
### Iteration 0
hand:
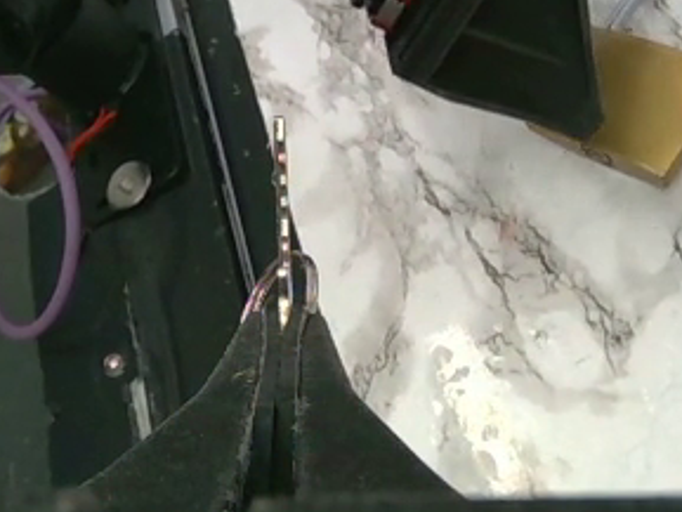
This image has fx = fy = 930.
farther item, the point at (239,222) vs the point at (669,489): the point at (239,222)
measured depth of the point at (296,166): 45.9cm
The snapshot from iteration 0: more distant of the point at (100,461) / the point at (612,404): the point at (100,461)
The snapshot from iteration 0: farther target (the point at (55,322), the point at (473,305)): the point at (55,322)

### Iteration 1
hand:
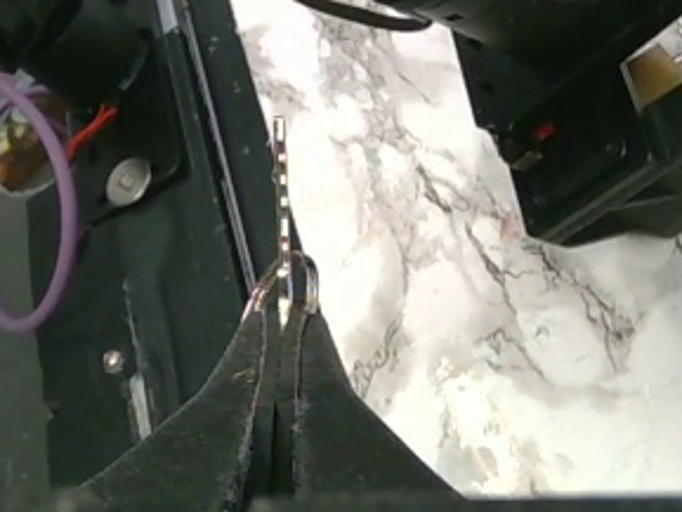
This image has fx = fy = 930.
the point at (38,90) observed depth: 54.1cm
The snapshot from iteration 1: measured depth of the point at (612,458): 33.2cm
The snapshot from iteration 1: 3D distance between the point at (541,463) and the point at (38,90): 36.5cm
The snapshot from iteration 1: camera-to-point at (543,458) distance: 34.4cm
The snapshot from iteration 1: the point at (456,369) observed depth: 37.5cm
